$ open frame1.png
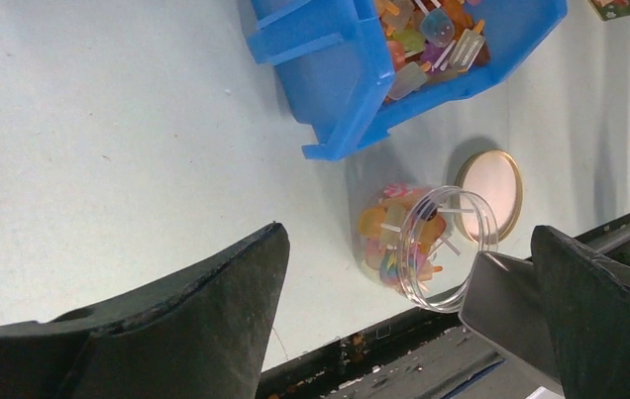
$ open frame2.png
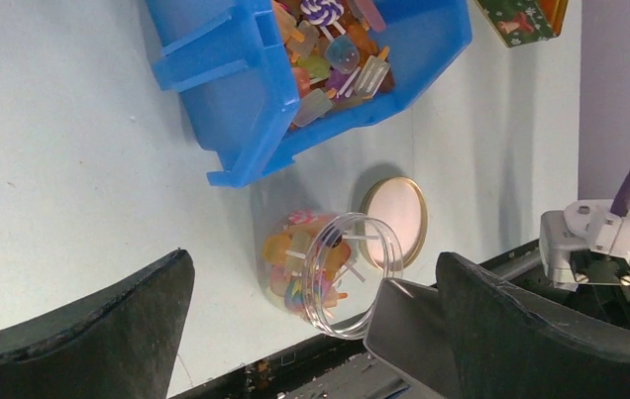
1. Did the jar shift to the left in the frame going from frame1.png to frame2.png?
yes
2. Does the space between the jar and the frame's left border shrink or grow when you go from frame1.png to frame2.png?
shrink
